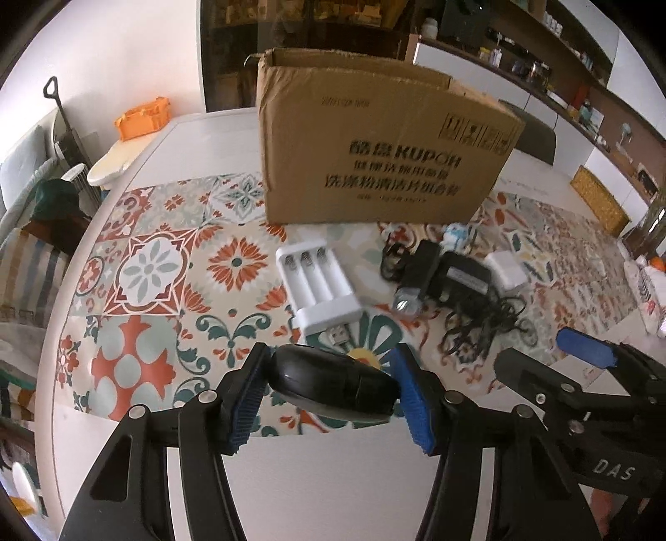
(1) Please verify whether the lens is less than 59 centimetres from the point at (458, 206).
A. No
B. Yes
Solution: B.
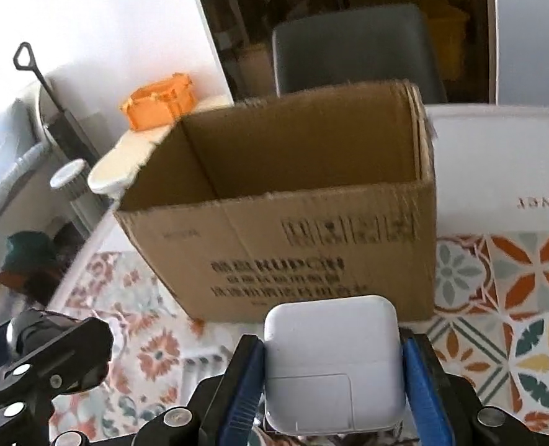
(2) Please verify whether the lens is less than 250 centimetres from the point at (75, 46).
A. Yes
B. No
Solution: A.
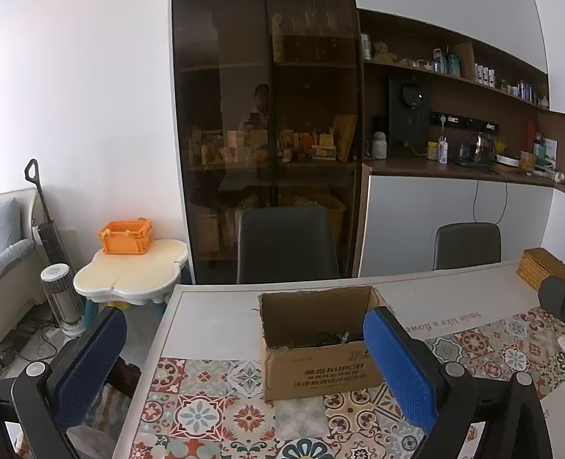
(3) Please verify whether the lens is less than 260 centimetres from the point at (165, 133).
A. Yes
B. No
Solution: A.
